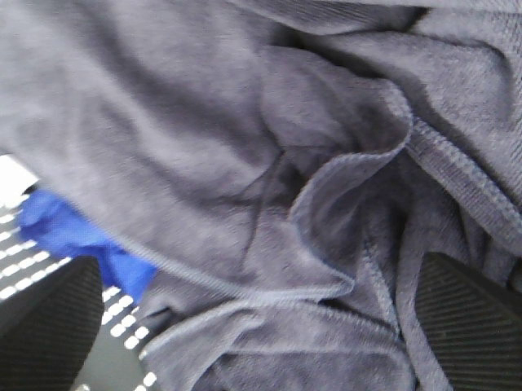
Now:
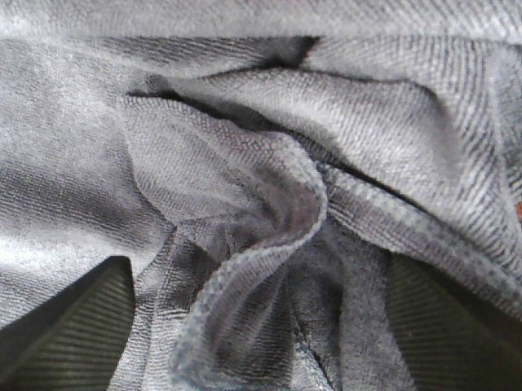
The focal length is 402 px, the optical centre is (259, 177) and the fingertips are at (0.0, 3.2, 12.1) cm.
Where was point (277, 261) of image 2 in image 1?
[364, 175]
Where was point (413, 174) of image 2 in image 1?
[479, 115]
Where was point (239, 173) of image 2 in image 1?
[343, 112]
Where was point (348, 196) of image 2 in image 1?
[421, 138]
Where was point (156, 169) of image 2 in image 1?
[281, 101]
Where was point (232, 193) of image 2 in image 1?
[333, 128]
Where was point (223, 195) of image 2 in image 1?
[326, 128]
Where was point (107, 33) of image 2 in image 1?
out of view
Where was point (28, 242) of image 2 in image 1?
[180, 145]
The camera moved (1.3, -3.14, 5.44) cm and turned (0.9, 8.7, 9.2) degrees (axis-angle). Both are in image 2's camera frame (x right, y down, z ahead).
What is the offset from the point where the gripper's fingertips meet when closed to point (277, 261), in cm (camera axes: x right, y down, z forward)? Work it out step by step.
Match in image 1: (364, 175)
Lens distortion: small
With the camera's turn undone = (364, 175) rotated by (-0.9, -8.7, -9.2) degrees = (300, 170)
Shift in y = 170 - 261 = -91 px
Pixels from centre = 170 - 177 = -7 px
Depth = (focal length · move down - pixels from centre · move ahead) / shift = (402 · (-3.14) - (-7) · 5.44) / (-91) = (-1262.28 - (-38.08)) / (-91) = -1224.2 / (-91) = 13.5 cm
Right of the camera = (x - centre x) · depth / focal length = (277 - 259) · 13.5 / 402 = 0.6 cm
Down from the camera = (y - centre y) · depth / focal length = (261 - 177) · 13.5 / 402 = 2.8 cm
Offset = (right, down, depth) - fingertips = (0.6, 2.8, 13.5) - (0.0, 3.2, 12.1) = (0.6, -0.4, 1.4) cm
Is that point where the fingertips would close? maybe
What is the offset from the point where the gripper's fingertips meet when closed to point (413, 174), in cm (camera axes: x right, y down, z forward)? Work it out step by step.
Match in image 1: (479, 115)
Lens distortion: small
With the camera's turn undone = (479, 115) rotated by (-0.9, -8.7, -9.2) degrees = (394, 98)
Shift in y = 98 - 174 = -76 px
Pixels from centre = 98 - 177 = -79 px
Depth = (focal length · move down - pixels from centre · move ahead) / shift = (402 · (-3.14) - (-79) · 5.44) / (-76) = (-1262.28 - (-429.76)) / (-76) = -832.52 / (-76) = 11.0 cm
Right of the camera = (x - centre x) · depth / focal length = (413 - 259) · 11.0 / 402 = 4.2 cm
Down from the camera = (y - centre y) · depth / focal length = (174 - 177) · 11.0 / 402 = -0.1 cm
Offset = (right, down, depth) - fingertips = (4.2, -0.1, 11.0) - (0.0, 3.2, 12.1) = (4.2, -3.3, -1.1) cm
Is that point where the fingertips would close? no
